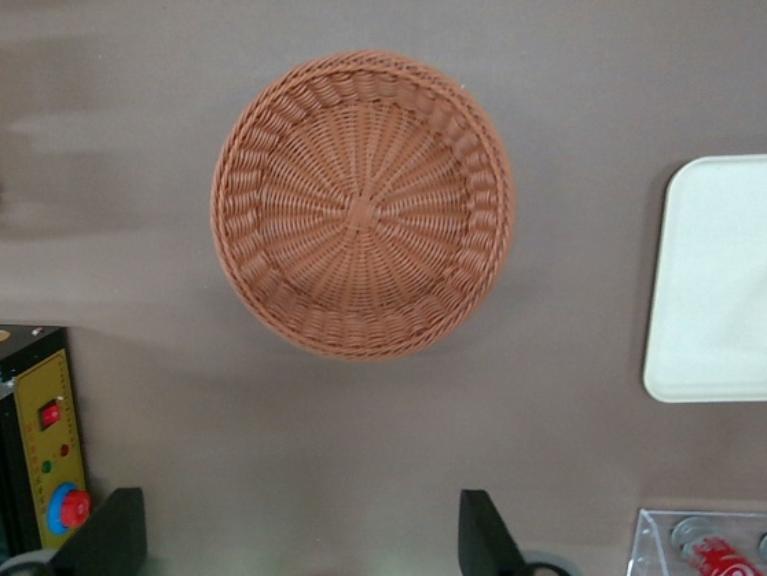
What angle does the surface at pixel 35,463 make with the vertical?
About 0 deg.

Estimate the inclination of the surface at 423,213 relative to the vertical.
About 88 deg.

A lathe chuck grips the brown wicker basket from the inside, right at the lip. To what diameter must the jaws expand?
About 10.8 in.

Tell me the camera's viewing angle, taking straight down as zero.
About 13 deg.

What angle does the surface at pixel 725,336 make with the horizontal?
About 1 deg.

